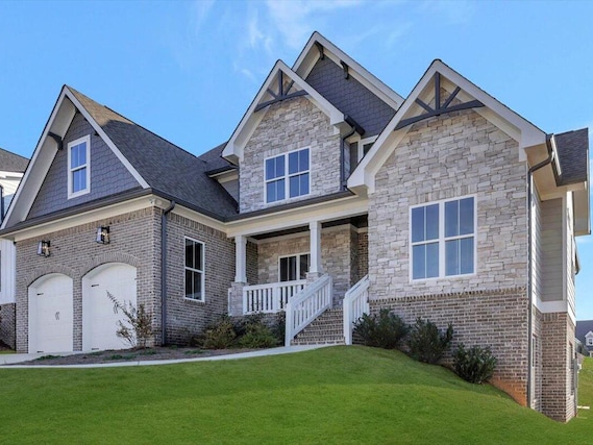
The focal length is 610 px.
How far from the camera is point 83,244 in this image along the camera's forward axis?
18.1 m

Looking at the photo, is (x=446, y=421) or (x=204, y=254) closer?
(x=446, y=421)

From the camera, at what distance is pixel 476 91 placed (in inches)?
557

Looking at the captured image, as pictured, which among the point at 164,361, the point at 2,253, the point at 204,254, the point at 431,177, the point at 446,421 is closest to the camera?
the point at 446,421

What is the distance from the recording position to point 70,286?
18.4 meters

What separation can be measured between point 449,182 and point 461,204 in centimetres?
59

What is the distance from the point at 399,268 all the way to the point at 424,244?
0.85 metres

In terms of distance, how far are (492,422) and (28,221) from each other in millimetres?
15310

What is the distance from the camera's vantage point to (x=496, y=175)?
14.0m

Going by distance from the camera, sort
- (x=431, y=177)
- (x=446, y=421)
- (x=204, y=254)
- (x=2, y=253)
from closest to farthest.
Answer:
1. (x=446, y=421)
2. (x=431, y=177)
3. (x=204, y=254)
4. (x=2, y=253)

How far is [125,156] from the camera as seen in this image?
17.4 meters

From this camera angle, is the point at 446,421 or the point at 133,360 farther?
the point at 133,360

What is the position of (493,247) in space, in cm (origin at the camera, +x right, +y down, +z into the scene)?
(446, 57, 1381)

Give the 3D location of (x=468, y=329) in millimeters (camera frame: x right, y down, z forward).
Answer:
(3894, 2431, 13814)

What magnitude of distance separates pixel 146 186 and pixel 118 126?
360 centimetres

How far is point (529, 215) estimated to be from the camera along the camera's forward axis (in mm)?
13632

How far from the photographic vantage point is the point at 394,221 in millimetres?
15222

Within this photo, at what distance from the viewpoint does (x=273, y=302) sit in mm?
17654

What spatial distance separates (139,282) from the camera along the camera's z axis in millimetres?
16419

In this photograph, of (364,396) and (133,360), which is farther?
(133,360)

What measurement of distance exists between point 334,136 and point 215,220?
14.6 ft

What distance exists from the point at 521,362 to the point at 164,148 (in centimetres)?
1328

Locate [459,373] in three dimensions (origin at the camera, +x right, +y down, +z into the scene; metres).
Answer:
(3.48, 3.23, 13.05)
